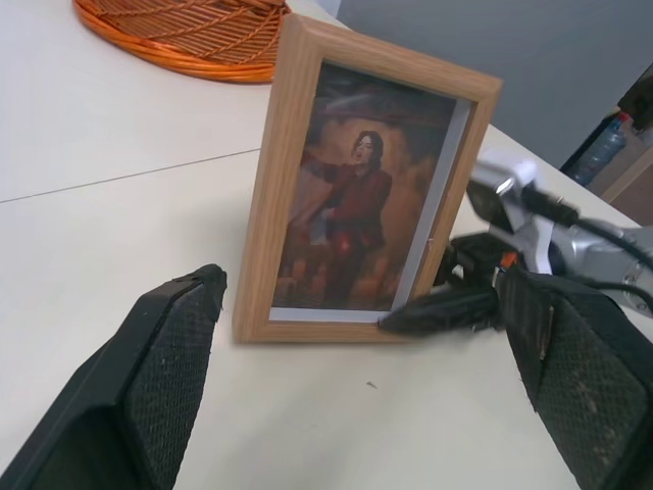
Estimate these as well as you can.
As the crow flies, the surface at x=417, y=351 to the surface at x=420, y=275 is 63 mm.
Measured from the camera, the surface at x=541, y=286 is 82 mm away.
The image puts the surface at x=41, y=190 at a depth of 249 mm.
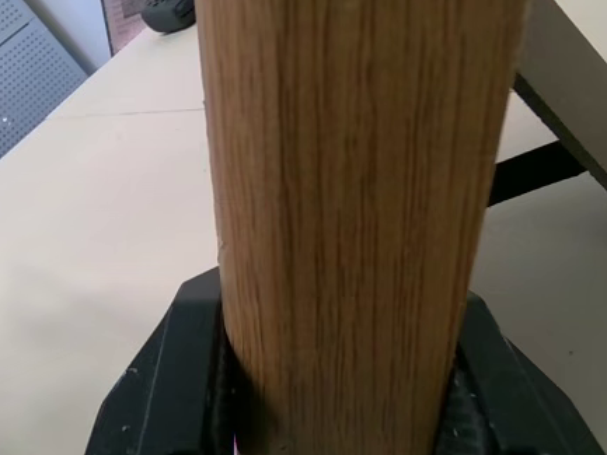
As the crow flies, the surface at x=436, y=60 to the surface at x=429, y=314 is 27 mm.
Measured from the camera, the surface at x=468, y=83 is 54 mm away.
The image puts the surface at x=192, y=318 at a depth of 70 mm.
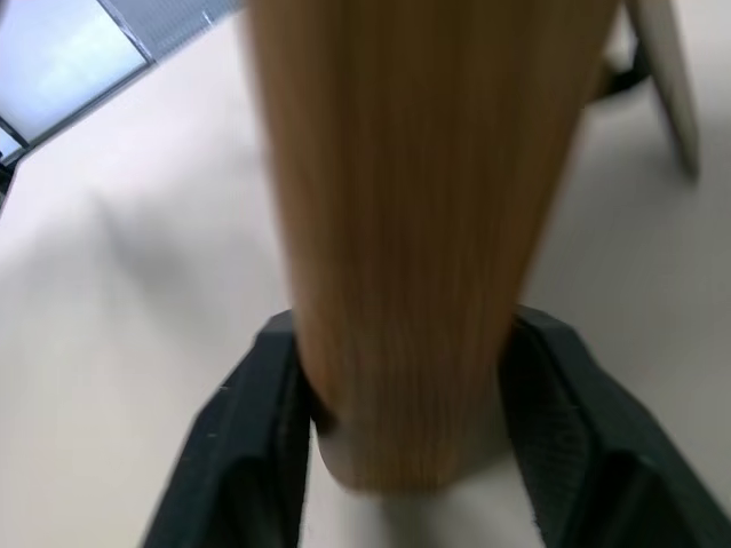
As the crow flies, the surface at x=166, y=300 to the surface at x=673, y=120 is 189 mm.
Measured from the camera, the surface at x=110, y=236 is 259 mm away.
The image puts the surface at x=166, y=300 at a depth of 192 mm.
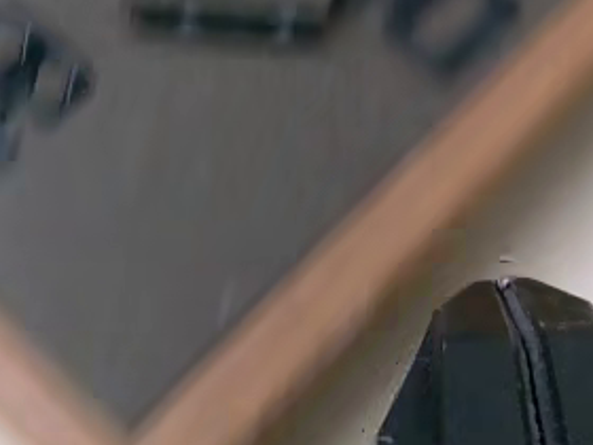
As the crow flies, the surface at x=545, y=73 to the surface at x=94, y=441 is 81 mm.
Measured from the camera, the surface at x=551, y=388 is 67 mm away.
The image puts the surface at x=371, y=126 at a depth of 121 mm.
